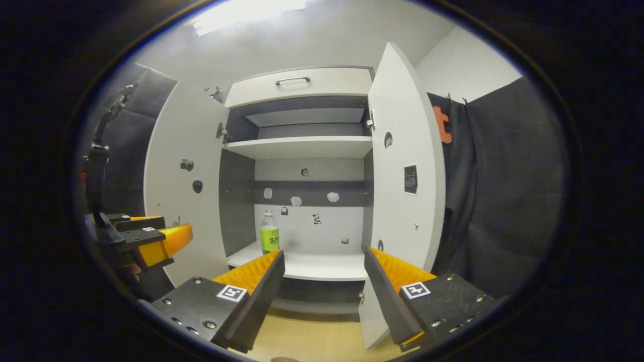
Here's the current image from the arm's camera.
Q: What's the distance from my viewpoint to the point at (276, 235)?
A. 177 centimeters
B. 49 centimeters
C. 93 centimeters
D. 339 centimeters
A: B
Q: Let me know the depth of the point at (208, 160).
A. 37 centimeters
B. 20 centimeters
A: A
Q: The point at (372, 126) — depth?
A. 40 centimeters
B. 21 centimeters
A: A
Q: What's the range from the camera to the point at (290, 216)?
A. 70 centimeters
B. 141 centimeters
C. 35 centimeters
D. 17 centimeters
A: A
Q: 20 centimeters — is the point at (227, 219) closer than that to the camera?
A. Yes
B. No
A: B
Q: What is the Euclidean distance between the point at (290, 216) and the point at (419, 224)?
A. 88 centimeters
B. 60 centimeters
A: B
